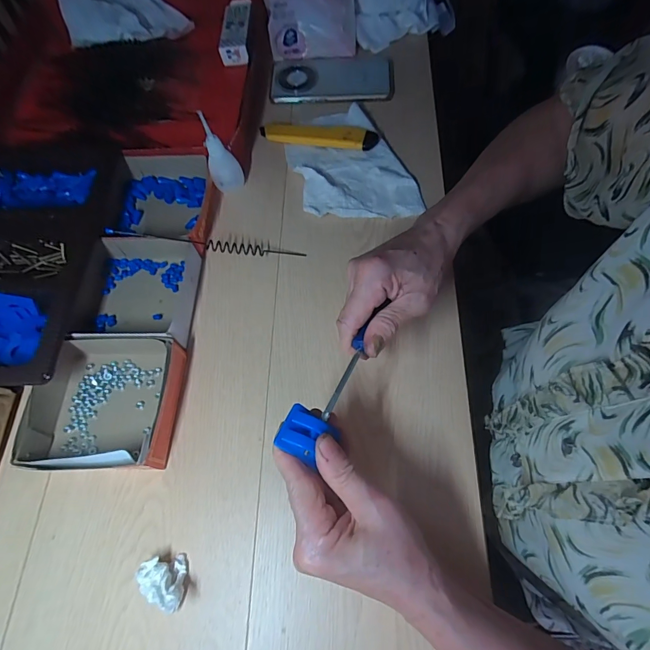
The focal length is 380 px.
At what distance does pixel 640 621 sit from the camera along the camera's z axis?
18.3 centimetres

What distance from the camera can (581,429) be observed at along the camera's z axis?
23.6cm

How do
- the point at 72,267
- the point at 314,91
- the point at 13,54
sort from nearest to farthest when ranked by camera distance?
the point at 72,267 < the point at 314,91 < the point at 13,54

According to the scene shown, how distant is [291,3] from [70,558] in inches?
26.73

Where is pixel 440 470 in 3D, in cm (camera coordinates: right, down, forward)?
(10.6, 13.3, 33.0)

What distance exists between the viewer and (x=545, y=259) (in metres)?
0.651

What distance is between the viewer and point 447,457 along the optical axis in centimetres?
33.1

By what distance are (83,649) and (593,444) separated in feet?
1.348

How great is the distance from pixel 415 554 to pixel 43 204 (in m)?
0.560

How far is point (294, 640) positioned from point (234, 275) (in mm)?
339

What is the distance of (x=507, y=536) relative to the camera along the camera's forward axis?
0.314 metres

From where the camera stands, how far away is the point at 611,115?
0.308 metres

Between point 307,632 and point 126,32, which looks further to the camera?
point 126,32

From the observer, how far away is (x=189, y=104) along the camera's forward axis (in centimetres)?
57.7

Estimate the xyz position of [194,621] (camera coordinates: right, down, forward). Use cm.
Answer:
(-10.3, 23.8, 29.7)

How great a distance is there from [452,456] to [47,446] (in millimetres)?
370

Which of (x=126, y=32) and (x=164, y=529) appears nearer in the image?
(x=164, y=529)

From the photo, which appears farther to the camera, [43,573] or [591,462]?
[43,573]

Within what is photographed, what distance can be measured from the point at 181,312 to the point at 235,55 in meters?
0.390

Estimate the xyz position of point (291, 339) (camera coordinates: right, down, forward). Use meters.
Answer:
(-0.032, 0.017, 0.402)

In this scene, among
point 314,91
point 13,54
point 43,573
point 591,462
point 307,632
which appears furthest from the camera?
point 13,54

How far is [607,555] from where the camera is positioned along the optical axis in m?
0.200

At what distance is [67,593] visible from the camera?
1.044 feet
